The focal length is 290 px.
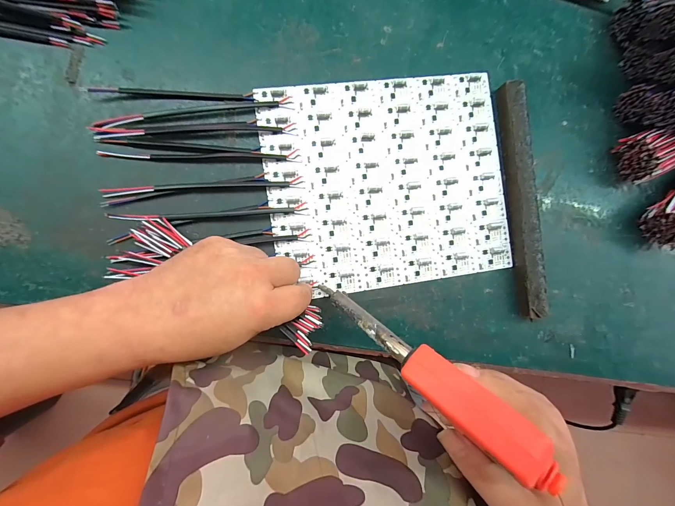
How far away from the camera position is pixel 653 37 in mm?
304

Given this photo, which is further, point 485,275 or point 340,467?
point 485,275

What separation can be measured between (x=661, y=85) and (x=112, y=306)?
525mm

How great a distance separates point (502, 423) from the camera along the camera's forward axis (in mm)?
155

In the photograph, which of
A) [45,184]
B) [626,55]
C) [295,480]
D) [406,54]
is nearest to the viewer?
[295,480]

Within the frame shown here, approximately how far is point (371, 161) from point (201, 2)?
22.0cm

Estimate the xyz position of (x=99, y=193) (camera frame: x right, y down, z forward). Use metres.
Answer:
(-0.210, -0.052, 0.256)

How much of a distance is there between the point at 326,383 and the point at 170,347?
0.126 meters

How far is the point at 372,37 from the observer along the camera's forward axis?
0.969ft

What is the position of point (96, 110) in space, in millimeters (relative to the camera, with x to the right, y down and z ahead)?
(-215, -128, 260)

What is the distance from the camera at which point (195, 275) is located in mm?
191

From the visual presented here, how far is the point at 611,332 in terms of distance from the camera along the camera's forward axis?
319mm

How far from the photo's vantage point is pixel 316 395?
9.33 inches

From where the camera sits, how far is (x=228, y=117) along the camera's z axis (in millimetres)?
275

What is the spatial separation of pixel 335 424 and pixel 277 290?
0.384ft

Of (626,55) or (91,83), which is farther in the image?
(626,55)

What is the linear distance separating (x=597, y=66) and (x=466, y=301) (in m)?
0.315

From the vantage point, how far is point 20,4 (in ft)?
0.797

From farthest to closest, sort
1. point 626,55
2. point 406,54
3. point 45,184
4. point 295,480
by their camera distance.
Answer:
point 626,55 > point 406,54 > point 45,184 > point 295,480

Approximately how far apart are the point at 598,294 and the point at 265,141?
0.391 metres

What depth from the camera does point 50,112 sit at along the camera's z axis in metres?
0.256

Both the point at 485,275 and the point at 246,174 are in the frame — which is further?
the point at 485,275

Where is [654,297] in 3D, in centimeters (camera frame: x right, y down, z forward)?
(36.0, 5.0, 33.0)
